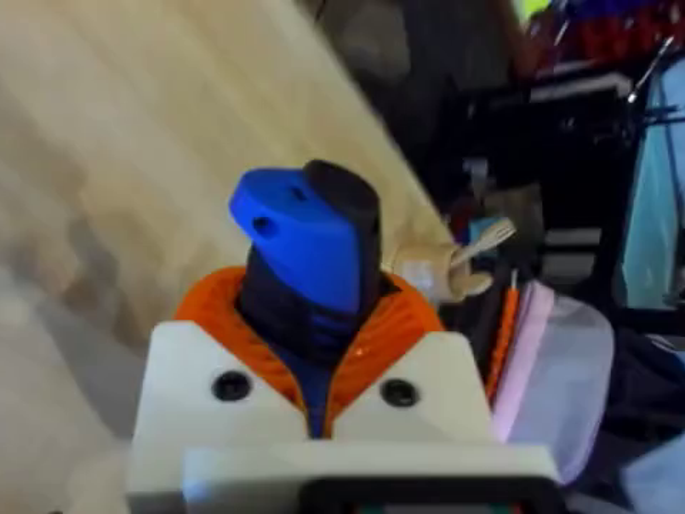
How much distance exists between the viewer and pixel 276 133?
419mm

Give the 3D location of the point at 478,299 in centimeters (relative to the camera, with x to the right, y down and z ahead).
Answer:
(14.9, 4.6, 58.6)

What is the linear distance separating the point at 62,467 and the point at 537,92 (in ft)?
8.832

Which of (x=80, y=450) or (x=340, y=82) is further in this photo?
(x=340, y=82)

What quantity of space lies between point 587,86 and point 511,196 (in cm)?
67.6

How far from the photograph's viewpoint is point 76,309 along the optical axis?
0.283 m

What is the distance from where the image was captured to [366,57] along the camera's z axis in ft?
6.379

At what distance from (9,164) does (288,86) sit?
23.6 centimetres

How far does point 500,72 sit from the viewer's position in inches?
125.75

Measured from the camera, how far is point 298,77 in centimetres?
44.2

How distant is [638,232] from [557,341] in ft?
4.278

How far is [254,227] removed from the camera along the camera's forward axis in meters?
0.166

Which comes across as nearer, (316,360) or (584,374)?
(316,360)

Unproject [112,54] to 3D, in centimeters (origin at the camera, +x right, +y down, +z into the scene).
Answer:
(-14.0, -12.2, 30.6)

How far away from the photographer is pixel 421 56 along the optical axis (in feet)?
7.865

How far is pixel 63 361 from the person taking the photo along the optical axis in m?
0.277

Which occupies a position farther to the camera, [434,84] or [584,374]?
[434,84]

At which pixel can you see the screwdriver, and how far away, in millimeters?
(303, 249), 165 millimeters
